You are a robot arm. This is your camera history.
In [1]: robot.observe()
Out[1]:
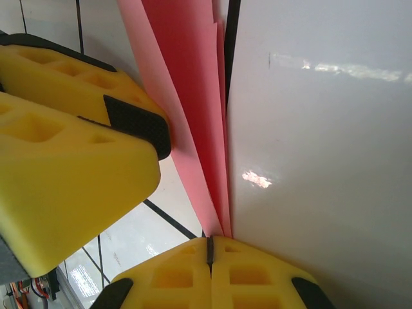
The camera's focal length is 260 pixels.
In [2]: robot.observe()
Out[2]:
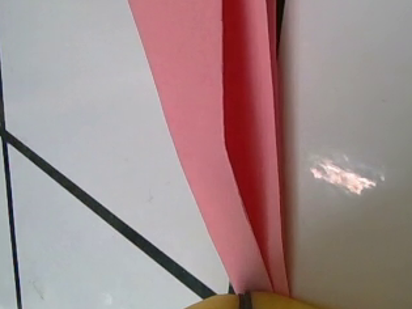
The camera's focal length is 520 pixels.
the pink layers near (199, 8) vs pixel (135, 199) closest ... the pink layers near (199, 8)
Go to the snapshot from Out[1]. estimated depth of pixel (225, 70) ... 74 mm
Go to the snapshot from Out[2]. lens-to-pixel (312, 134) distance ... 76 mm
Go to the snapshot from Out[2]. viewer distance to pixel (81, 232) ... 141 mm
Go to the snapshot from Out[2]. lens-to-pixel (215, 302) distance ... 86 mm
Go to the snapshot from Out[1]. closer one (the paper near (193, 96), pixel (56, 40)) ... the paper near (193, 96)
